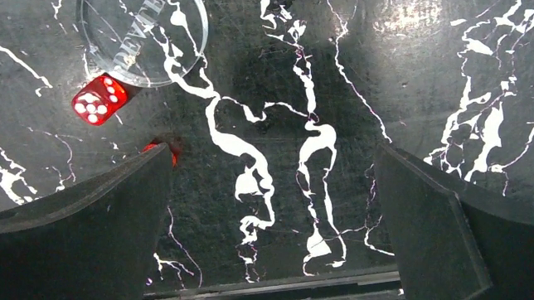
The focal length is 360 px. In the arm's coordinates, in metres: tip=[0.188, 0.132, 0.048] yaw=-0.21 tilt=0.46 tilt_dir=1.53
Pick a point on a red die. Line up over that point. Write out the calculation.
Red die: at (101, 97)
Spot straight below the gripper: (280, 112)
Gap right in the image: about -0.082 m
Gap up in the image: about 0.013 m
Image right, in the arm's axes = (cos(yaw), sin(yaw)) = (cos(-0.21), sin(-0.21)) = (0.978, -0.208)
Image up, in the arm's axes = (-sin(yaw), cos(yaw)) = (0.208, 0.978)
Move = gap right * image right + gap up * image up = -0.082 * (0.978, -0.208) + 0.013 * (0.208, 0.978) = (-0.077, 0.030) m
New position = tip + move = (0.188, 0.132) + (-0.077, 0.030) = (0.111, 0.162) m
Length of the move = sqrt((-0.077)^2 + 0.030^2) = 0.083 m
Lined up to begin with (within 0.02 m)? 0.083 >= 0.02, so no
